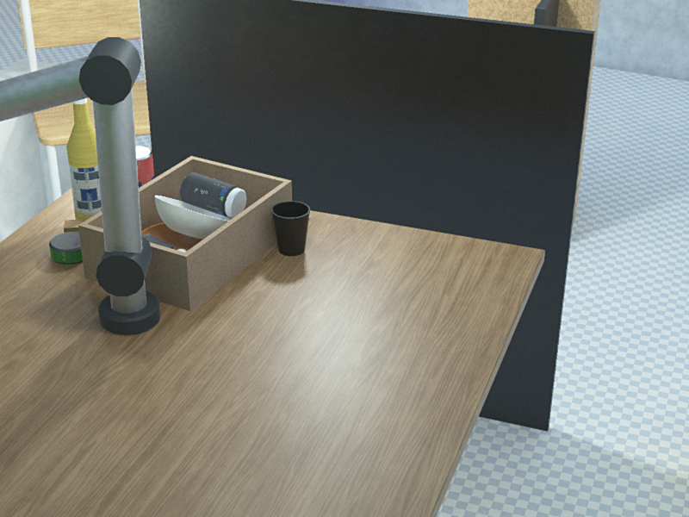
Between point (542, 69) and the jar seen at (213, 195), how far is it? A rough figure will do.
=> 0.8 meters
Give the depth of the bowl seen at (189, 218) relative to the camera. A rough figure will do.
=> 2.3 meters
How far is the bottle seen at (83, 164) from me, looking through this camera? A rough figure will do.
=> 2.4 meters
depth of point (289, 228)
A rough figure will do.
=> 2.3 meters
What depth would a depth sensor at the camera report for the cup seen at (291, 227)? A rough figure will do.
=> 2.3 meters
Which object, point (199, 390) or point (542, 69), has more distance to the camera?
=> point (542, 69)
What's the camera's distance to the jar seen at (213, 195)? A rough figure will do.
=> 2.3 meters
